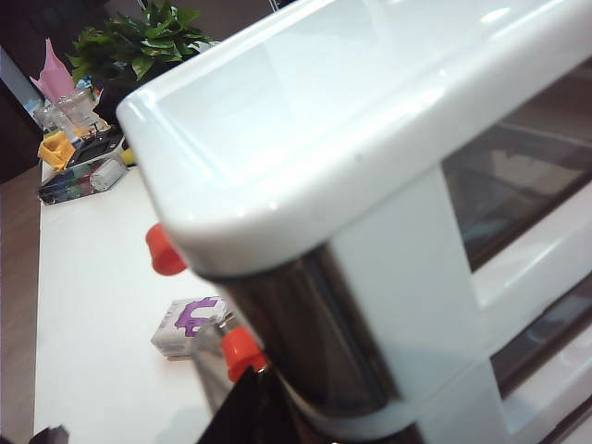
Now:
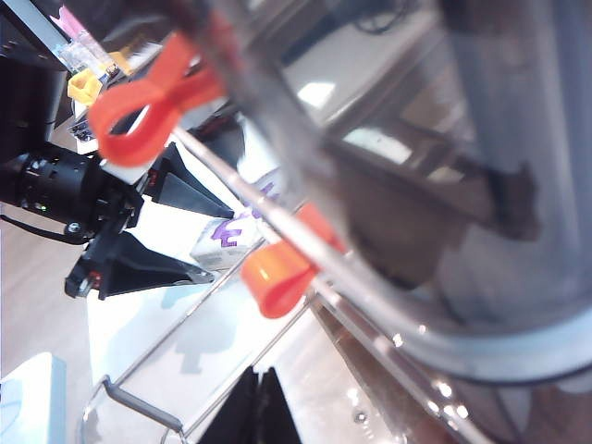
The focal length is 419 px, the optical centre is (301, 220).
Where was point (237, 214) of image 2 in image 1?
[203, 301]
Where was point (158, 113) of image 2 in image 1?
moved
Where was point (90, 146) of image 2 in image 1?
[54, 210]
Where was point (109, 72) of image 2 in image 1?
[84, 138]
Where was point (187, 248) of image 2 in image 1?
[147, 330]
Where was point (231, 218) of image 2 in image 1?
[196, 303]
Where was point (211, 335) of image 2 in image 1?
[165, 428]
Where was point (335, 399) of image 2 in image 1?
out of view
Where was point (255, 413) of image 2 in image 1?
on the gripper
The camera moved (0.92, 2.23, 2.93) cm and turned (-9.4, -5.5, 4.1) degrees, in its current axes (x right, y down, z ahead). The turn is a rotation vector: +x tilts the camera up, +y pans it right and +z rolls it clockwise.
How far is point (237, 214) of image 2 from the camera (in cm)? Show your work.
Same point in image 1: (203, 301)
Lens distortion: small
With the camera's turn undone = (203, 301) rotated by (9.4, 5.5, -4.1) degrees = (249, 236)
Parallax in y = 236 - 214 = 22 px
Pixels from centre = 236 - 220 = 16 px
Depth = (focal length * move down - pixels from centre * move ahead) / parallax = (419 * 2.23 - 16 * 2.93) / 22 = (934.37 - 46.88) / 22 = 887.49 / 22 = 40.3 cm
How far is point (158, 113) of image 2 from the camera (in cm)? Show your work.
Same point in image 1: it moved, so can't triangulate
Depth by eye: about 7.0 cm
